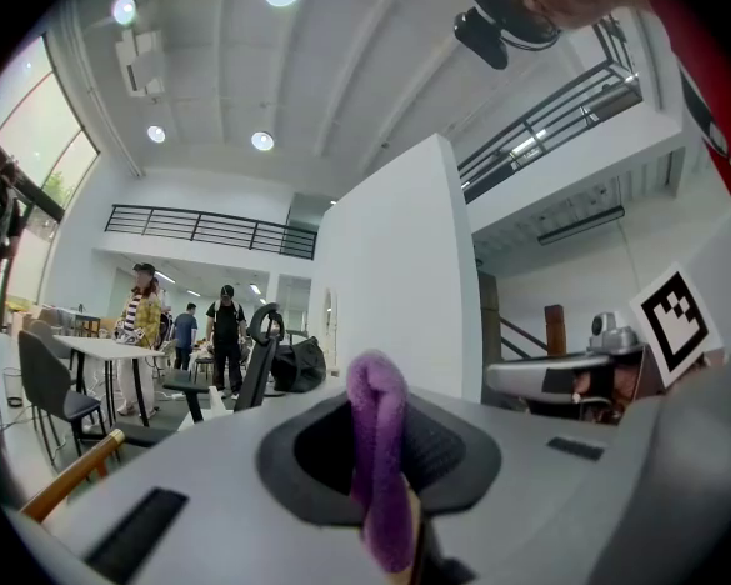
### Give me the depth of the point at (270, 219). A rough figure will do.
From the lens, the point at (270, 219) is about 14 ft away.

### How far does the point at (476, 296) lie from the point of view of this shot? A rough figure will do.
The distance from the camera to the point at (476, 296) is 2 ft.

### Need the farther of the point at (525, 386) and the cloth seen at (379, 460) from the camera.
Comparing the point at (525, 386) with the cloth seen at (379, 460), the object at greater depth is the point at (525, 386).

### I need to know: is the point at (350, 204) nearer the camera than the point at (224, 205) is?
Yes.

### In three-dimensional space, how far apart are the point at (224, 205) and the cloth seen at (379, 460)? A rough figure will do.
Measured point to point, the point at (224, 205) and the cloth seen at (379, 460) are 18 ft apart.

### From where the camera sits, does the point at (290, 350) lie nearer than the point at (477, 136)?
Yes.

